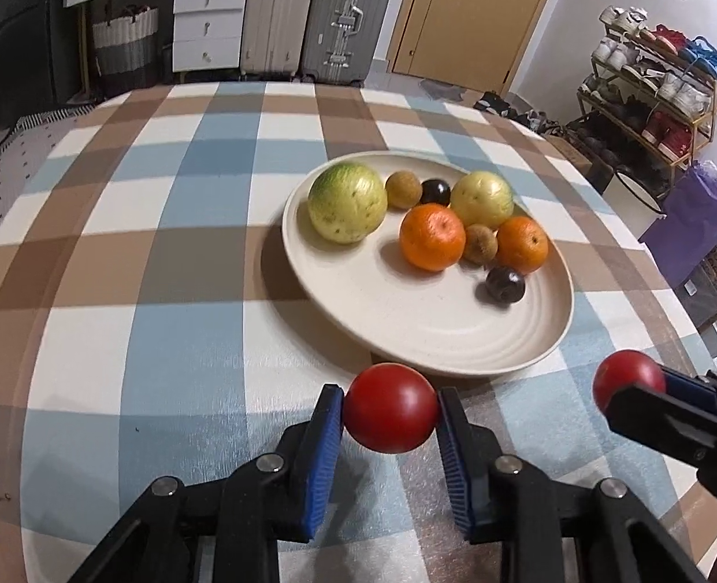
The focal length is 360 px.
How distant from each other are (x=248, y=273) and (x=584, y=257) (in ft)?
0.976

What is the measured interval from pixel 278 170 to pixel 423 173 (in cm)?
12.0

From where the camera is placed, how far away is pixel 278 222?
0.237 metres

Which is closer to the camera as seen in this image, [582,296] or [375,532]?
[375,532]

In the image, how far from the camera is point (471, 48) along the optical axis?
6.243 ft

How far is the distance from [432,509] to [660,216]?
134.9cm

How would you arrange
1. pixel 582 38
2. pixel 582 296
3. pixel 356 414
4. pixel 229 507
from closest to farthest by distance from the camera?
pixel 229 507
pixel 356 414
pixel 582 296
pixel 582 38

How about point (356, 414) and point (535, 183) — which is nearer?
point (356, 414)

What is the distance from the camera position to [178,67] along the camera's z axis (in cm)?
132.6

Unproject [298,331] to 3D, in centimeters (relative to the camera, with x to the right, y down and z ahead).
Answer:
(-3.2, 2.1, 18.6)

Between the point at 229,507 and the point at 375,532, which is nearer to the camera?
the point at 229,507

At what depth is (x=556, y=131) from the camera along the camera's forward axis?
5.095 feet

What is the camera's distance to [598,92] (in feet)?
3.896

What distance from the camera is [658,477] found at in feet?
0.505

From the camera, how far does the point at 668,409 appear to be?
0.077 m

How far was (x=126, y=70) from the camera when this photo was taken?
3.965 feet

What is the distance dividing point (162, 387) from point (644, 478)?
294 millimetres

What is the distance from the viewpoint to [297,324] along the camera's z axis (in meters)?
0.188

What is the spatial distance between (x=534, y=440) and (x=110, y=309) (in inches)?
9.86

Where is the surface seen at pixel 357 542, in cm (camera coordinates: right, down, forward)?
(-0.3, 10.5, 12.3)

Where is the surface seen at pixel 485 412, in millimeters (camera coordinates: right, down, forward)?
(67, 65, 174)

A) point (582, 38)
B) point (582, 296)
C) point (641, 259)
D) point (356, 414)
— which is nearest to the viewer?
point (356, 414)

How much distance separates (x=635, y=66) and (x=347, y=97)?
149.5 centimetres
